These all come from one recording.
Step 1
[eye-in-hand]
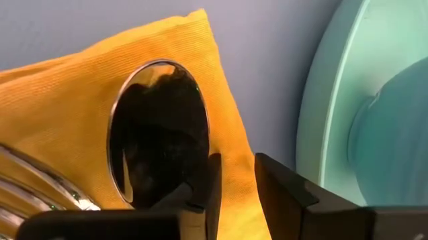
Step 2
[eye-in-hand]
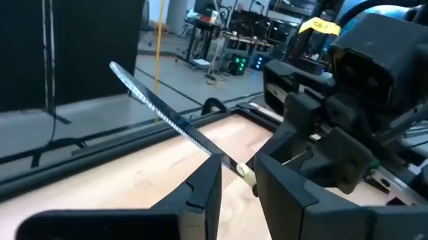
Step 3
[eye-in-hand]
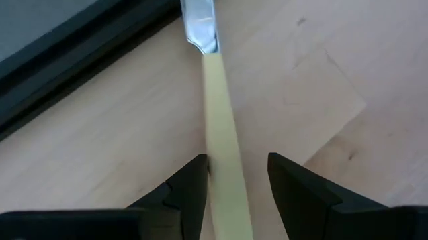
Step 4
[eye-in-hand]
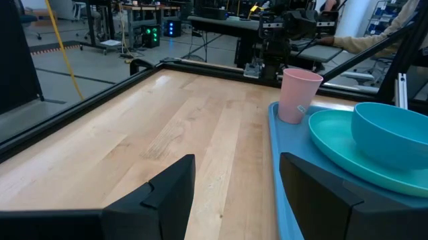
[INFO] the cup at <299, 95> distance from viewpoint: 465 mm
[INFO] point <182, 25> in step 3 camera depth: 122 mm
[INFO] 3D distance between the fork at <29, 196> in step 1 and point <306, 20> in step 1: 165 mm
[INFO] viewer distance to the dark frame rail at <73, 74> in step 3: 110 mm
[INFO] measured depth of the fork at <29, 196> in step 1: 75 mm
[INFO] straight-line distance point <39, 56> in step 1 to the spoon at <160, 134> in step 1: 50 mm
